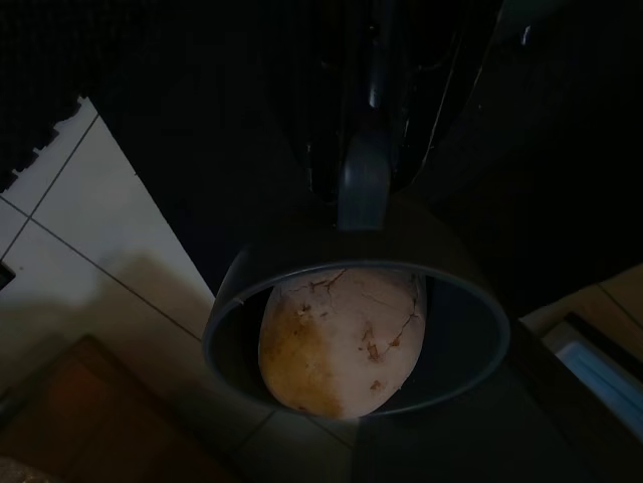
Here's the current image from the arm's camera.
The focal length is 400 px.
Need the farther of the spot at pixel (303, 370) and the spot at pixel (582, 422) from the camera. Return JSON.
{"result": "spot at pixel (582, 422)"}
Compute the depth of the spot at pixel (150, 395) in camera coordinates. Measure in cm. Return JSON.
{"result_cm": 73.5}
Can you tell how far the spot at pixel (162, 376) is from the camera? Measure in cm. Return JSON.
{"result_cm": 81.8}
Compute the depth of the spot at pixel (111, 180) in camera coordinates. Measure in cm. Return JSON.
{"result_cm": 65.8}
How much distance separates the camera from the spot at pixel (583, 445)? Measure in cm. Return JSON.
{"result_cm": 22.0}
